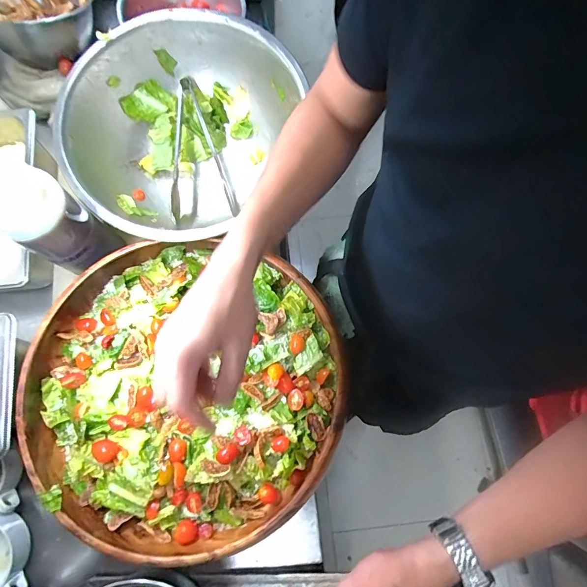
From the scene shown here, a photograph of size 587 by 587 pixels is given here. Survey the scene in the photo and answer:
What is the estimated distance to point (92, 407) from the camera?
1.450 feet

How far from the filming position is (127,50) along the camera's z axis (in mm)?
508

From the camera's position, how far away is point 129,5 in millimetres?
640

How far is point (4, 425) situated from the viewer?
0.394 meters

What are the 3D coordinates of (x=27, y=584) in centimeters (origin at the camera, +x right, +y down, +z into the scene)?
(-34.1, 37.2, 45.9)

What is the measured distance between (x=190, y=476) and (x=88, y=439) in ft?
0.440

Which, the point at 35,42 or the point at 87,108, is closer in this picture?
the point at 87,108

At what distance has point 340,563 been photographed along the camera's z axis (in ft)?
4.064

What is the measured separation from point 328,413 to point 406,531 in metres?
1.099

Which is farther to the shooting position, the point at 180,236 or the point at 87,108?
the point at 87,108

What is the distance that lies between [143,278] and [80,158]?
190mm

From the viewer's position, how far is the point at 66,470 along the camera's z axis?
44.0 centimetres

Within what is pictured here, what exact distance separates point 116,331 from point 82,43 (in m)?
0.550

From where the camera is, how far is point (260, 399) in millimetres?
448

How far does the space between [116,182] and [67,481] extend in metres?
0.402

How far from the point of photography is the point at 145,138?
569 millimetres

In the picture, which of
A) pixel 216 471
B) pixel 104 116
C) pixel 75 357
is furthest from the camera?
pixel 104 116

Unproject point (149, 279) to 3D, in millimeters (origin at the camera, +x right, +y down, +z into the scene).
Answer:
(-195, -18, 486)

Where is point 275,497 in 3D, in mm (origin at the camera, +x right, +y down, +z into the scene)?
(-23, 254, 446)

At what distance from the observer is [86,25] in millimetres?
609

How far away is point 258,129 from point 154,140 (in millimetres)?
168

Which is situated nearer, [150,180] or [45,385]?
[45,385]

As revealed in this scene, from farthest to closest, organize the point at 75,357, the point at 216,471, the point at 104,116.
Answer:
the point at 104,116, the point at 75,357, the point at 216,471
